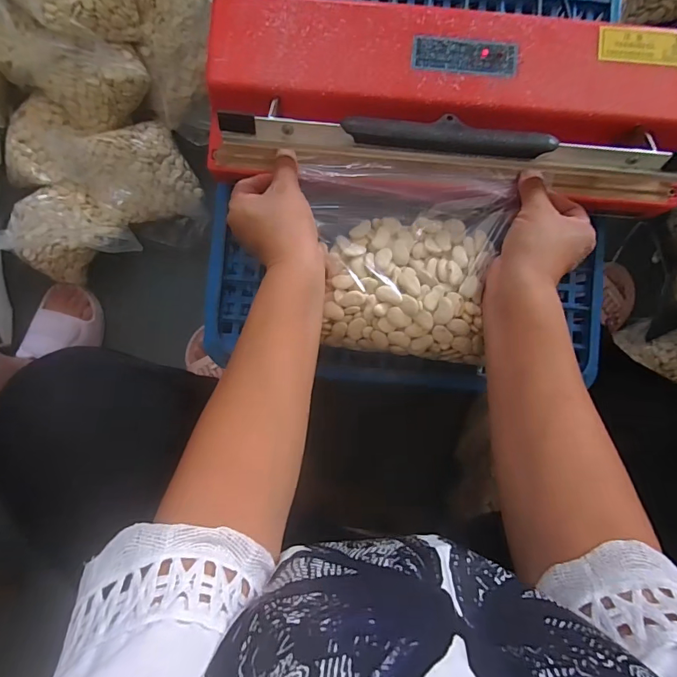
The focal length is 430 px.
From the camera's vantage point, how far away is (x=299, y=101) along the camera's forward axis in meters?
0.350

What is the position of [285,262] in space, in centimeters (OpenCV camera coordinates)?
(-4.1, -6.0, 33.3)

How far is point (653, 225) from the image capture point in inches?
29.69

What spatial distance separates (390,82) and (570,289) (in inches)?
10.84

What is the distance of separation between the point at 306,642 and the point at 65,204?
709 millimetres

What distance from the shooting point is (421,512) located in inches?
23.53

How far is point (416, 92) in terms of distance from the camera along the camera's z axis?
348mm

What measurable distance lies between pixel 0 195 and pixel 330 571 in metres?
0.798

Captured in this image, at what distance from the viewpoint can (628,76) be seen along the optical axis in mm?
354

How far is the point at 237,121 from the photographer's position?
33.6cm

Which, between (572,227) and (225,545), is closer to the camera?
(225,545)

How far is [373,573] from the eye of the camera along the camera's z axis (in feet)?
0.822

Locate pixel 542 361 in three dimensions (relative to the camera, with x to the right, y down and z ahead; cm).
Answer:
(15.2, 1.6, 32.8)

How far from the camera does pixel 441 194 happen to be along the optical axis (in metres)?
0.385

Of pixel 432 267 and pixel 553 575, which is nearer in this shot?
pixel 553 575

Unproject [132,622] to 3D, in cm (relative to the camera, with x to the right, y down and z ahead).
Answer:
(-10.4, 14.2, 22.7)

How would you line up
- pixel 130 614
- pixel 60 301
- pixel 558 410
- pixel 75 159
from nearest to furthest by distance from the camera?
pixel 130 614 → pixel 558 410 → pixel 75 159 → pixel 60 301

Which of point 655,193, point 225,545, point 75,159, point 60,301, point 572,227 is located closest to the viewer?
point 225,545

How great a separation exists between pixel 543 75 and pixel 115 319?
2.455 feet

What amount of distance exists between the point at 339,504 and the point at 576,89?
54.4 cm

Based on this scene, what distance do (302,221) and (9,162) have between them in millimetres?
620

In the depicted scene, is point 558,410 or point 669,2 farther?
point 669,2

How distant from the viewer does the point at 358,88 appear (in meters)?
0.346
